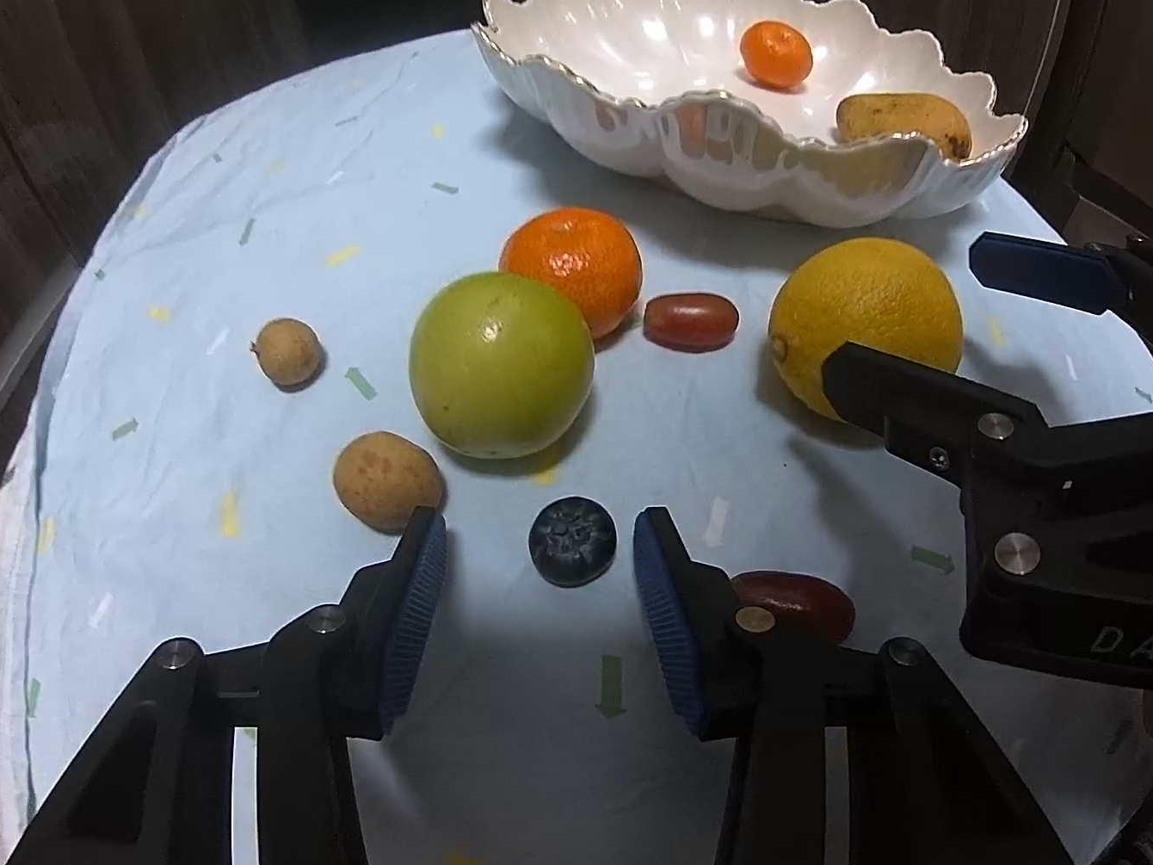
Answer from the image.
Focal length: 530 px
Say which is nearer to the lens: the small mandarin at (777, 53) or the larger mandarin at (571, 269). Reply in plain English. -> Of the small mandarin at (777, 53) and the larger mandarin at (571, 269), the camera is closer to the larger mandarin.
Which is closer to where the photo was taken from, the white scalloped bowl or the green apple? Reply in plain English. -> Comparing how far the white scalloped bowl and the green apple are from the camera, the nearer is the green apple.
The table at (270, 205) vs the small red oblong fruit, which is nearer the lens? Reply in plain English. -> When the table and the small red oblong fruit are compared by distance to the camera, the closer is the small red oblong fruit.
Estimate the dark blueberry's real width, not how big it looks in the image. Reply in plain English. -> The estimated width of the dark blueberry is 0.8 inches.
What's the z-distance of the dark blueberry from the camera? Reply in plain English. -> The photo places the dark blueberry at a depth of 4.7 inches.
